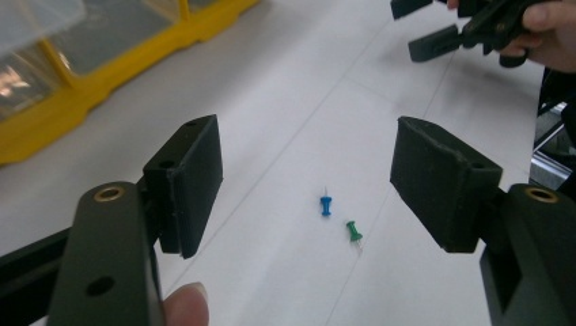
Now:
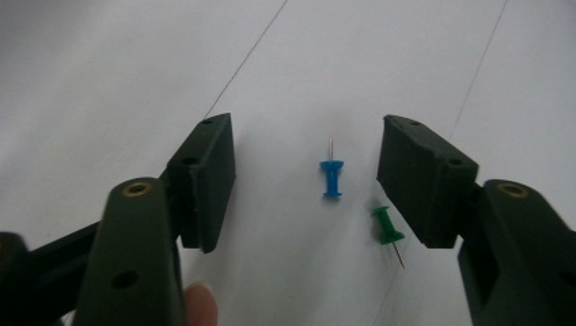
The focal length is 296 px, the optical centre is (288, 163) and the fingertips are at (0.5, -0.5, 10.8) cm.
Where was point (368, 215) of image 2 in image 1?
[344, 226]
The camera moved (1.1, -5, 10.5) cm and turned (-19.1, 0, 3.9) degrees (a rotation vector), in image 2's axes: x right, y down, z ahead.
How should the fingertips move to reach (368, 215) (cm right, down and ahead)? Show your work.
In image 1: (344, 226)
Lens distortion: small
Without the rotation = (344, 226) rotated by (19.1, 0, -3.9) degrees = (344, 122)
Parallax in y = 122 - 215 = -93 px
Pixels from centre = 122 - 163 = -41 px
Depth = (focal length * move down - pixels from centre * move ahead) / parallax = (296 * (-5) - (-41) * 10.5) / (-93) = (-1480 - (-430.5)) / (-93) = -1049.5 / (-93) = 11.3 cm
Right of the camera = (x - centre x) * depth / focal length = (368 - 288) * 11.3 / 296 = 3.1 cm
Down from the camera = (y - centre y) * depth / focal length = (215 - 163) * 11.3 / 296 = 2.0 cm
Offset = (right, down, depth) - fingertips = (3.1, 2.0, 11.3) - (0.5, -0.5, 10.8) = (2.6, 2.5, 0.5) cm
Between the fingers? no
